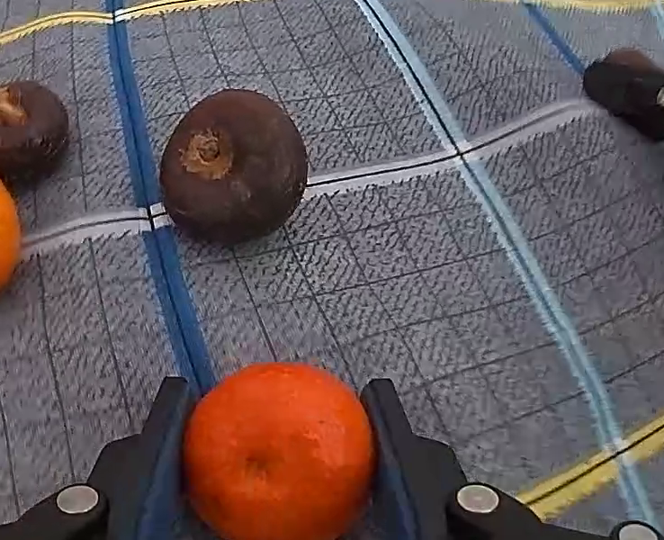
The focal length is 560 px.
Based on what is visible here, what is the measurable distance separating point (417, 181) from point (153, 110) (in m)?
0.09

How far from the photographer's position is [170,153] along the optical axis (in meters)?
0.14

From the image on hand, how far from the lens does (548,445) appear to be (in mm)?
134

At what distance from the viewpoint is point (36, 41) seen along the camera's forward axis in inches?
7.38

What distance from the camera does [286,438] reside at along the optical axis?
0.09 m

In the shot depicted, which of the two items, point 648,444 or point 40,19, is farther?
point 40,19

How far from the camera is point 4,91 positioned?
0.465ft

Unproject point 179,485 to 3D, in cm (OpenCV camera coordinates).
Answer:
(-2.8, 4.1, 9.6)

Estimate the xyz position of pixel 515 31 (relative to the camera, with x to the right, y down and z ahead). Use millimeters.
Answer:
(90, -112, 237)

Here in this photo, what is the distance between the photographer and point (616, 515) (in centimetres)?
12.5

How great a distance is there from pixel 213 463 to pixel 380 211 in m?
0.10

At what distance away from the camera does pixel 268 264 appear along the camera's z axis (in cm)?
14.9

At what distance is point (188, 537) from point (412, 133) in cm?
14.3

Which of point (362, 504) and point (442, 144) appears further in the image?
point (442, 144)

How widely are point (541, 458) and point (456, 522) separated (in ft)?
0.22

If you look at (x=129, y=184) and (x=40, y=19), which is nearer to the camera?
(x=129, y=184)

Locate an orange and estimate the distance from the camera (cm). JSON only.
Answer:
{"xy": [279, 457], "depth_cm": 9.3}

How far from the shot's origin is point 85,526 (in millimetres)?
68
